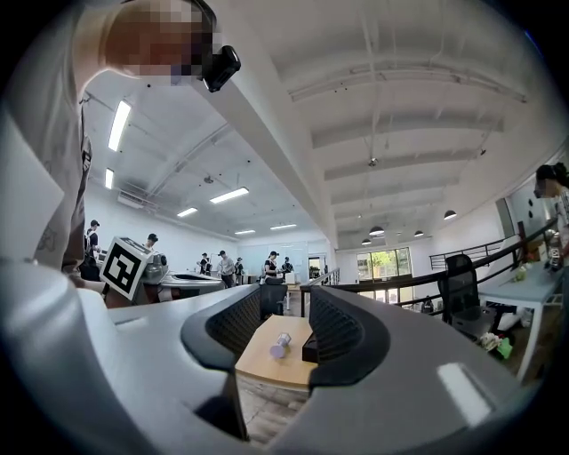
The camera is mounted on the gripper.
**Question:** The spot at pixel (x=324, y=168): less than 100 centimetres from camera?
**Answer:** no

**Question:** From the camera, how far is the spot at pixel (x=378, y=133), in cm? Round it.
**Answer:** 208 centimetres

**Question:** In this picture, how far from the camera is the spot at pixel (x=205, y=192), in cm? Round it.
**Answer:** 449 centimetres

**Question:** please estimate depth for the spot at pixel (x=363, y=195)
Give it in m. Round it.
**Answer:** 4.71 metres

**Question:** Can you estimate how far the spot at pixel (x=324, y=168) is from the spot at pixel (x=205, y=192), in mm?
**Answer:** 4157 millimetres

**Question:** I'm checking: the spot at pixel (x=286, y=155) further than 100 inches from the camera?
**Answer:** no

